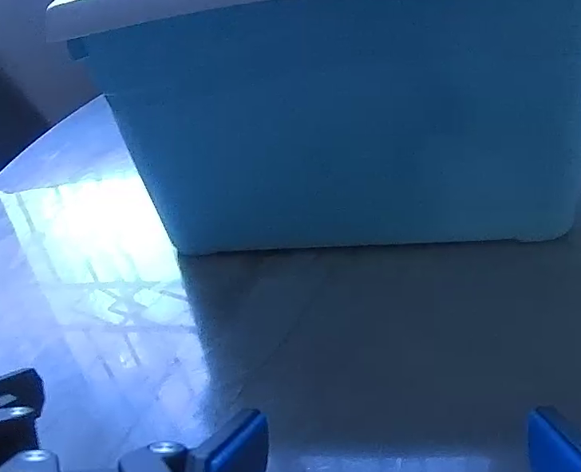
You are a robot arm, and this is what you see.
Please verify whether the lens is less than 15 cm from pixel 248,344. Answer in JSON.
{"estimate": false}
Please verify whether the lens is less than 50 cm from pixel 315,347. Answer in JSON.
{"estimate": true}
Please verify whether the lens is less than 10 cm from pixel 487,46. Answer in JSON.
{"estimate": false}
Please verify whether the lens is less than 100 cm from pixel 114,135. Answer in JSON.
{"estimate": true}
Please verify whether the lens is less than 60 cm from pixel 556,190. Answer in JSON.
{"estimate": true}
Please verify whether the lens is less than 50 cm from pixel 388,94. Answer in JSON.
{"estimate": true}
